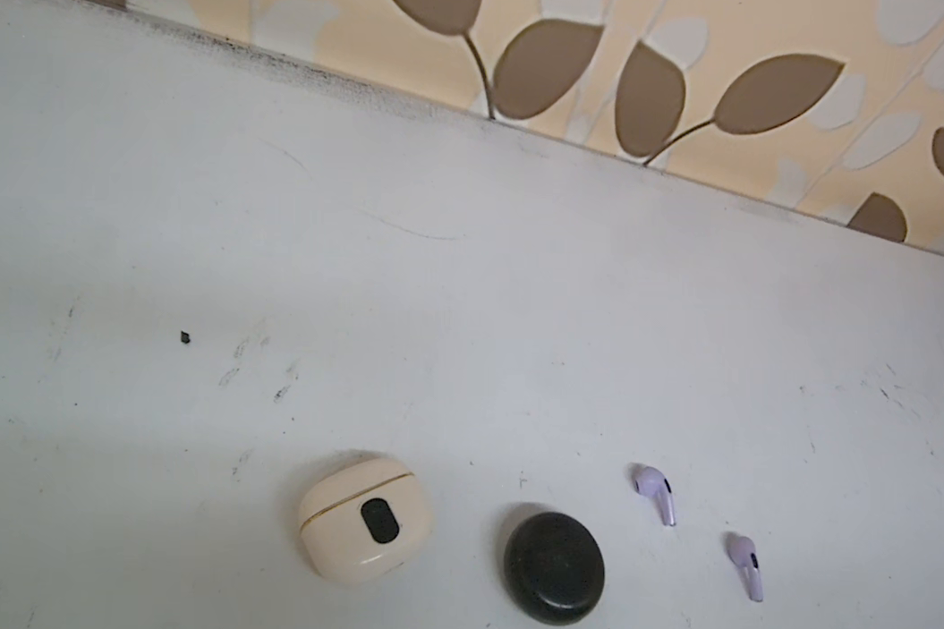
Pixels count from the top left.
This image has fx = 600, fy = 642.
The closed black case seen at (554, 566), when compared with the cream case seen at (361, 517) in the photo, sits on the right.
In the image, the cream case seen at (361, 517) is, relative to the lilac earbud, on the left.
